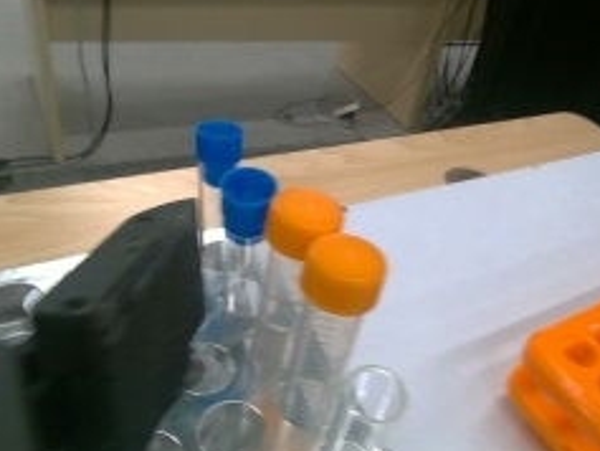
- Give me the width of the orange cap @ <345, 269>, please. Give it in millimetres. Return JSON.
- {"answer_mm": 19}
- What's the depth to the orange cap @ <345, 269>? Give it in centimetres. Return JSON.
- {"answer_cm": 13.4}
